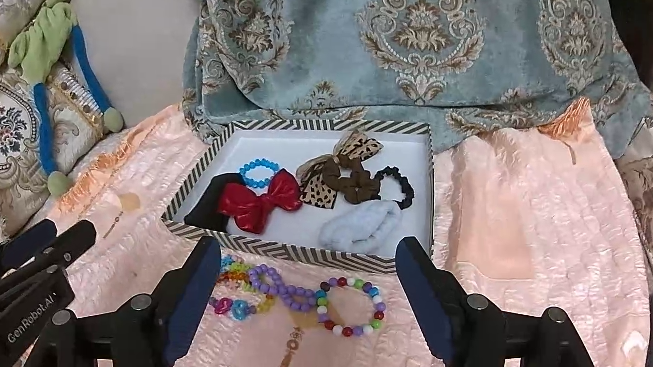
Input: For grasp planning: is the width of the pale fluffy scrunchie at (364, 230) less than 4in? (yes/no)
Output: Yes.
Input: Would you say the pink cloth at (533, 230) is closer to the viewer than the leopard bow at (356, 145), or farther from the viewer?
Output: closer
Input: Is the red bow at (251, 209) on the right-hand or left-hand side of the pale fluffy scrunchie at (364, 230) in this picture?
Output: left
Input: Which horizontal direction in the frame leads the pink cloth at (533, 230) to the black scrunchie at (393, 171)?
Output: left
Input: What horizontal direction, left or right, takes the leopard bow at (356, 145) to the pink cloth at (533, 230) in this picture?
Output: right
